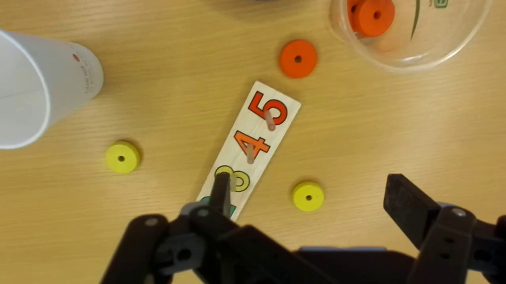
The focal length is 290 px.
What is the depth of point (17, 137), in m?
0.22
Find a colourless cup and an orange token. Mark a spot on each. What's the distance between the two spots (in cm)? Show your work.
Colourless cup: at (438, 35), depth ≈ 28.8 cm
Orange token: at (298, 69), depth ≈ 29.1 cm
Gap in the image plane ≈ 14.3 cm
Depth gap = 29.1 − 28.8 = 0.3 cm
Straight-line distance = √(gap in the image plane² + depth gap²) = √(14.3² + 0.3²) = 14.3 cm
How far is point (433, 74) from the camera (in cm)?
30.1
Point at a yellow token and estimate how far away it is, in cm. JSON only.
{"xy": [308, 196], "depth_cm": 34.4}
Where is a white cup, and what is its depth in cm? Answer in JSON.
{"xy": [75, 83], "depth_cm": 24.2}
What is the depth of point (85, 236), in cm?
37.3
